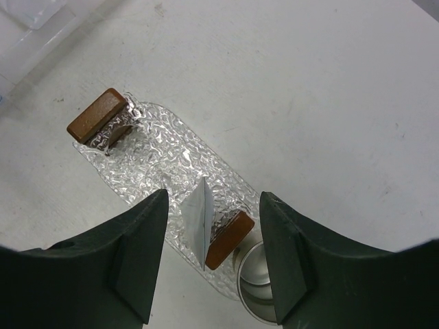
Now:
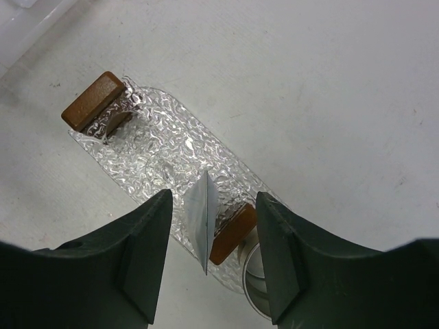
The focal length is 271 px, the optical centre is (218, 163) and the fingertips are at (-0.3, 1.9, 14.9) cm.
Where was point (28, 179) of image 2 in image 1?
[30, 189]
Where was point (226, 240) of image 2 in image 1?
[221, 246]
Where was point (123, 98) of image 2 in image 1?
[125, 112]
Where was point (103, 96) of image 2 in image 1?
[107, 110]
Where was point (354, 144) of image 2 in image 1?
[341, 156]
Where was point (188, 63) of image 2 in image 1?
[185, 80]
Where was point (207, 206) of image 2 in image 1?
[204, 209]
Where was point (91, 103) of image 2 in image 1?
[95, 117]
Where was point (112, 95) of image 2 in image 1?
[114, 110]
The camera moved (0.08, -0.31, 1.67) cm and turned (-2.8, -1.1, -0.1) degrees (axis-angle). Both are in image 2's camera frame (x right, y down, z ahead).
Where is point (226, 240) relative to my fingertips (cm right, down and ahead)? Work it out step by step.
Same point in image 1: (221, 246)
Lens distortion: small
Corrected for the turn = (221, 246) rotated by (2.8, 1.1, 0.1) degrees = (226, 232)
Parallax in y = 232 - 240 = -8 px, too small to triangulate
Depth by eye ~ 23.1 cm
Right of the camera = (x - centre x) * depth / focal length = (226 - 218) * 23.1 / 271 = 0.7 cm
Down from the camera = (y - centre y) * depth / focal length = (240 - 163) * 23.1 / 271 = 6.6 cm
From the fingertips = (right, down, depth) - fingertips = (0.7, 6.6, 23.1) - (-0.3, 1.9, 14.9) = (1.0, 4.7, 8.2) cm
Between the fingers? no
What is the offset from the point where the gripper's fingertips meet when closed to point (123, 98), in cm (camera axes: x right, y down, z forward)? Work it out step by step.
Same point in image 1: (125, 112)
Lens distortion: small
Corrected for the turn = (125, 112) rotated by (2.8, 1.1, 0.1) degrees = (130, 98)
Parallax in x = 130 - 123 = 7 px, too small to triangulate
Depth by eye ~ 24.8 cm
Right of the camera = (x - centre x) * depth / focal length = (123 - 218) * 24.8 / 271 = -8.7 cm
Down from the camera = (y - centre y) * depth / focal length = (98 - 163) * 24.8 / 271 = -5.9 cm
From the fingertips = (right, down, depth) - fingertips = (-8.7, -5.9, 24.8) - (-0.3, 1.9, 14.9) = (-8.4, -7.8, 9.9) cm
Between the fingers? no
